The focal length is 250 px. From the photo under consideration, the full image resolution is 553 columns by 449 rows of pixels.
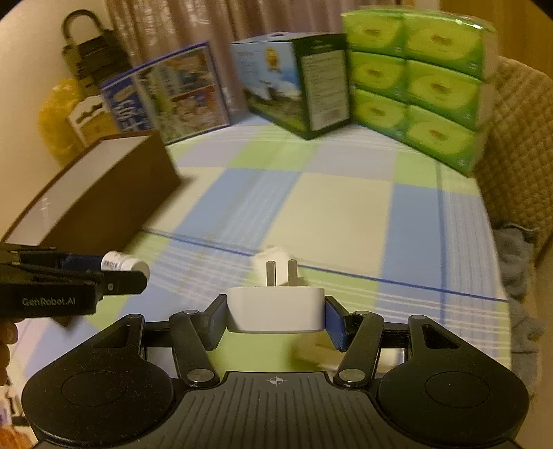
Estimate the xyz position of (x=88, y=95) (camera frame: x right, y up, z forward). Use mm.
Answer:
(-1258, 961, 1198)

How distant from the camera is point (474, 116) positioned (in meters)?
0.257

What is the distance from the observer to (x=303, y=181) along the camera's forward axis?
39.1 centimetres

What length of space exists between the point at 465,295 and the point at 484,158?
0.407m

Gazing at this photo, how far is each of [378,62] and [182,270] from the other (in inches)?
18.00

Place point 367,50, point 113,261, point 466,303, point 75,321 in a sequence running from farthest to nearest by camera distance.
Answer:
point 367,50
point 75,321
point 466,303
point 113,261

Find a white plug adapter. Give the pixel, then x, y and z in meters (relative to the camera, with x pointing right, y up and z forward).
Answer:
[274,311], at (0.000, -0.036, 0.124)

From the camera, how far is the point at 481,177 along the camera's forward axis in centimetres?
45.0

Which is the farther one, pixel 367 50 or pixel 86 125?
pixel 86 125

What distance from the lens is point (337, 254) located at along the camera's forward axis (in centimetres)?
29.1

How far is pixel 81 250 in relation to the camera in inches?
11.74

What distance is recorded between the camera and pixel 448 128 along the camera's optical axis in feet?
1.019

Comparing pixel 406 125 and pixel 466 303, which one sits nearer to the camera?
pixel 466 303

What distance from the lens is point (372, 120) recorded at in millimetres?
446

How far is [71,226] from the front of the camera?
27.5cm

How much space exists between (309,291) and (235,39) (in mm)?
1559

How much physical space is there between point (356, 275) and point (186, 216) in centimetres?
26.8

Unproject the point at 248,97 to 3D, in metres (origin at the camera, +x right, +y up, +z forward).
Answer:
(-0.070, 0.358, 0.590)
